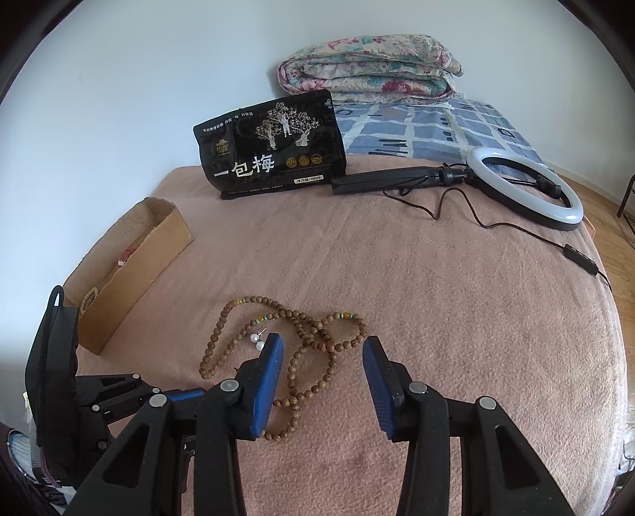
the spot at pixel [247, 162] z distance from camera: 35.5 centimeters
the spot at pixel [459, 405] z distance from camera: 6.6 centimeters
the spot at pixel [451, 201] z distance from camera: 30.0 centimeters
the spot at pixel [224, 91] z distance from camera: 63.3 centimeters
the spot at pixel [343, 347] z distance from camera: 19.4 centimeters
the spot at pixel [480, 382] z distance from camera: 15.2 centimeters
